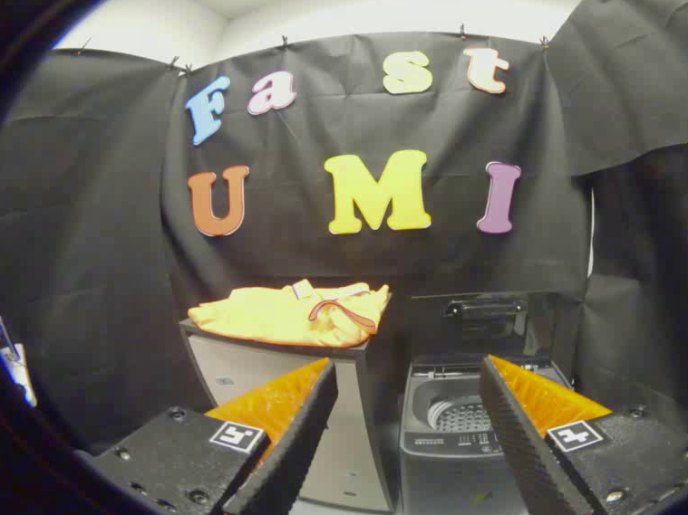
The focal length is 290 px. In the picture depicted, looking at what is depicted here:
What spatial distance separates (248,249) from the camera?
44.27 inches

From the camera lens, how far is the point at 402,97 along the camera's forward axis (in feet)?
2.961

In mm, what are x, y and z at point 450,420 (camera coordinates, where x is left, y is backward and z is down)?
(-242, -605, 491)

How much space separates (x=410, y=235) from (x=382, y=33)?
3.314 ft

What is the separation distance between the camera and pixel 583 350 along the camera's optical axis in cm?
75.7

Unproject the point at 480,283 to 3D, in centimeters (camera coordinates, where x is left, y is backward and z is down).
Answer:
(-49.2, -97.6, 11.4)

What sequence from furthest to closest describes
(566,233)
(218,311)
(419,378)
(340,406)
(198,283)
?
(198,283) → (566,233) → (419,378) → (218,311) → (340,406)

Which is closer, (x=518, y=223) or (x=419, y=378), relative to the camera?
(x=419, y=378)

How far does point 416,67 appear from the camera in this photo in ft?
2.848

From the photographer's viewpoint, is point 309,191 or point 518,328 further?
point 309,191

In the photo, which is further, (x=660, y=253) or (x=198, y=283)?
(x=198, y=283)

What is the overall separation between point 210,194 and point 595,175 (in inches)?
59.83

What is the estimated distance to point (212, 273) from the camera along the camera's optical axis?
118.0 centimetres

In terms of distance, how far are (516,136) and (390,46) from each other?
671 mm

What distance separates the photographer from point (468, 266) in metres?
0.974

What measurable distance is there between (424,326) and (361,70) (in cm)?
106.4

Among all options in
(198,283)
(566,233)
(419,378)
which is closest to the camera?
(419,378)

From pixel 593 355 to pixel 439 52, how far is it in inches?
58.81

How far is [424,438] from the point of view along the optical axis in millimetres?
443

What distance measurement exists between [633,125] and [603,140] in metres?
0.156

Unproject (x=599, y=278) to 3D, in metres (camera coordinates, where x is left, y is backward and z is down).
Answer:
(-0.886, -0.735, 0.098)

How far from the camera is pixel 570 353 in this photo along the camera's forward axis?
2.665 feet

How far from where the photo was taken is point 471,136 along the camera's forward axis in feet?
2.895
